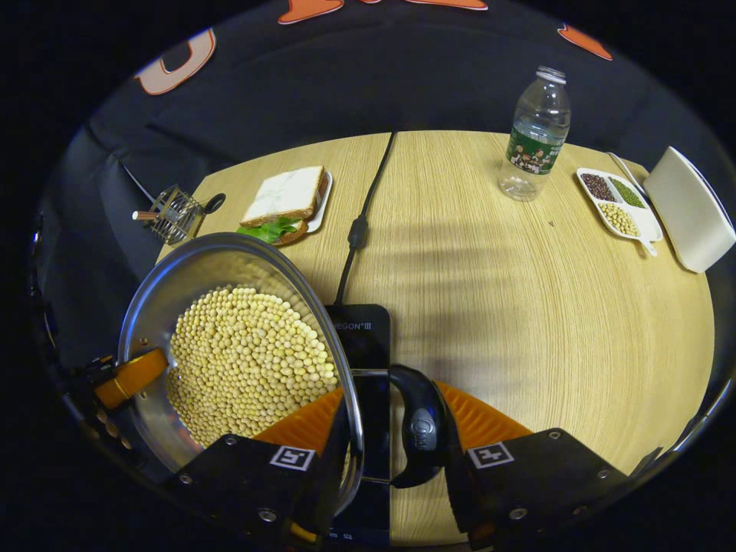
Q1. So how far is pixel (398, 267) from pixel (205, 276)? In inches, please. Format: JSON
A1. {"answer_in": 7.8}

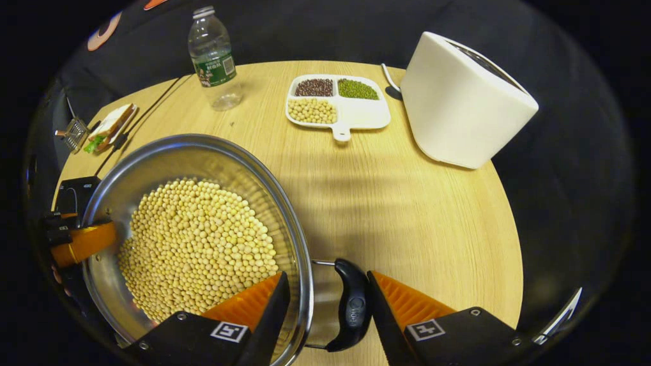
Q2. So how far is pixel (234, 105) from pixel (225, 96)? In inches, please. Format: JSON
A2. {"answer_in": 1.2}

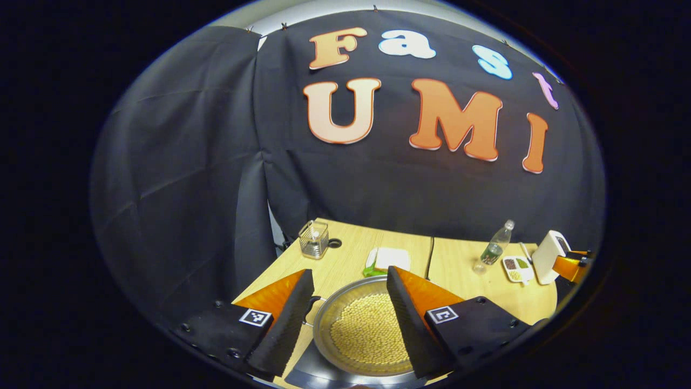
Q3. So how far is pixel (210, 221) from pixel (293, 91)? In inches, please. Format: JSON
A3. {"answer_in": 25.9}

